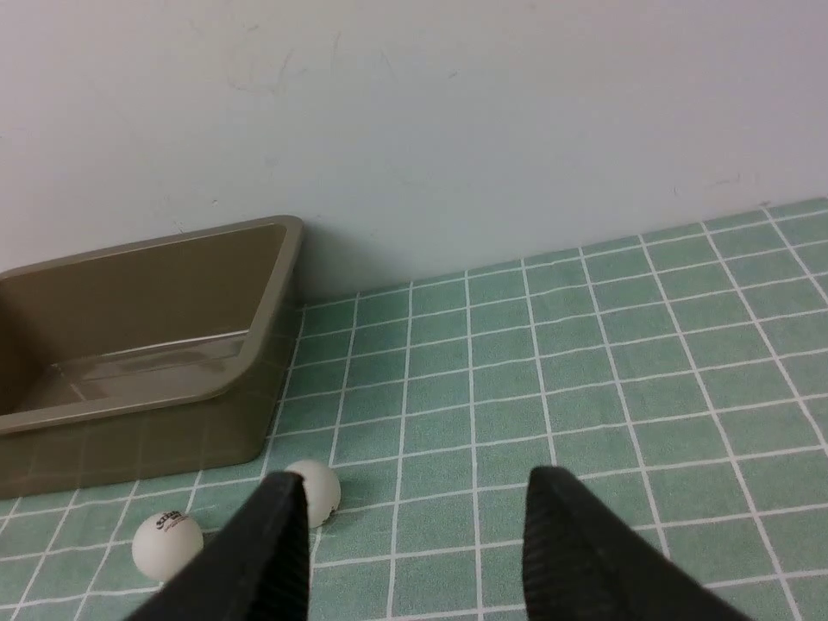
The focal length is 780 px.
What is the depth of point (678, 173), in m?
0.616
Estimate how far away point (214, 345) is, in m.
0.676
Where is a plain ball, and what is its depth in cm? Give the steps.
Location: (319, 477)
Edge pixels: (306, 459), (329, 516)
Size in pixels = sqrt((329 - 306)**2 + (516 - 459)**2) = 61 px
True size ~ 3.6 cm
Distance = focal length * true size / size in pixels = 780 * 3.6 / 61 = 46.0 cm
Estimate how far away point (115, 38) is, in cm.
57.4
